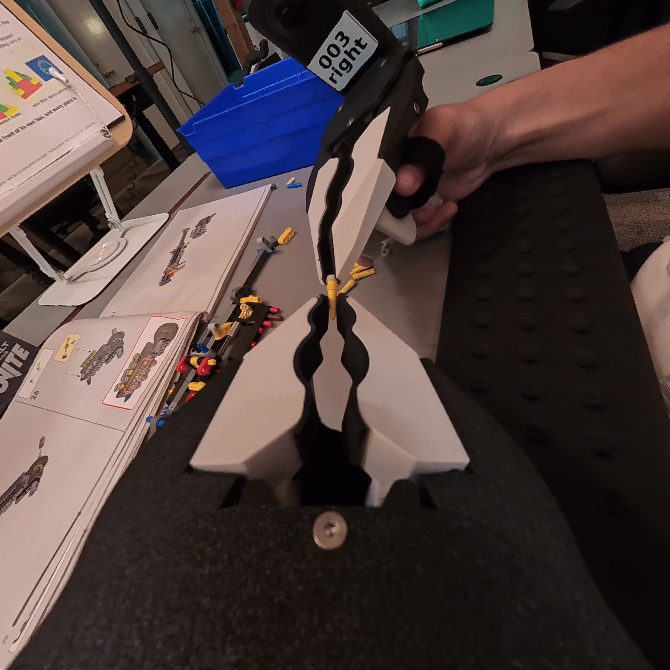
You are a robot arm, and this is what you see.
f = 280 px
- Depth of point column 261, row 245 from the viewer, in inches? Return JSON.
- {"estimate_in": 12.7}
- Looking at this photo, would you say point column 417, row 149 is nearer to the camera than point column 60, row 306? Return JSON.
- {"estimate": true}
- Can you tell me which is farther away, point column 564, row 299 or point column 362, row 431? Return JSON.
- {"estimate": "point column 564, row 299"}
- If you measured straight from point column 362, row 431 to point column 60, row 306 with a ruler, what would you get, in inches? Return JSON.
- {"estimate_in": 22.7}
